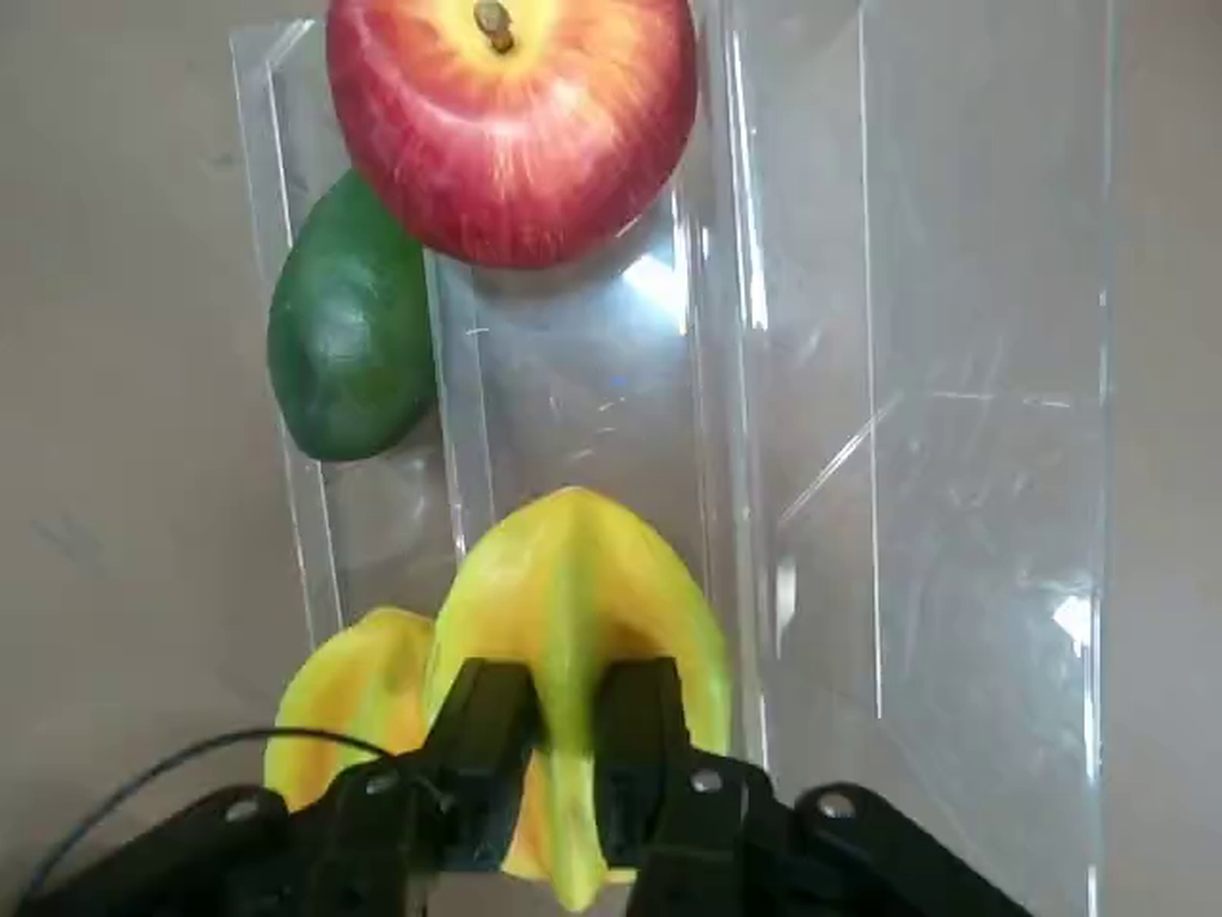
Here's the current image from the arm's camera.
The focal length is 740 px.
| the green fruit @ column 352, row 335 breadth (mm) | 49 |
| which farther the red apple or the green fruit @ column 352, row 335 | green fruit |
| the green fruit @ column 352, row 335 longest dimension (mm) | 86 |
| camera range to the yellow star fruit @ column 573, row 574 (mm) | 152 |
